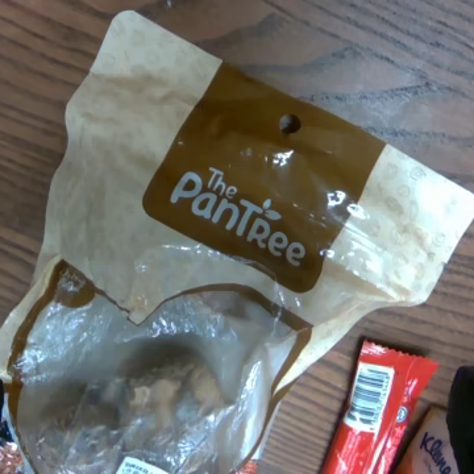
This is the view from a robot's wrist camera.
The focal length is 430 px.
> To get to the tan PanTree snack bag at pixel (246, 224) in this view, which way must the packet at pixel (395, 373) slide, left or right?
left
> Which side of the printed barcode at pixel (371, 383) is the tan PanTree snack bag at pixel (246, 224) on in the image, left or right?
left
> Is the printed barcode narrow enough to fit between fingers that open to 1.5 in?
yep
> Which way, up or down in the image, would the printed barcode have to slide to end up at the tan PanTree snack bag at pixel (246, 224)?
up
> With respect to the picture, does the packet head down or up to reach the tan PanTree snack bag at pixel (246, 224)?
up
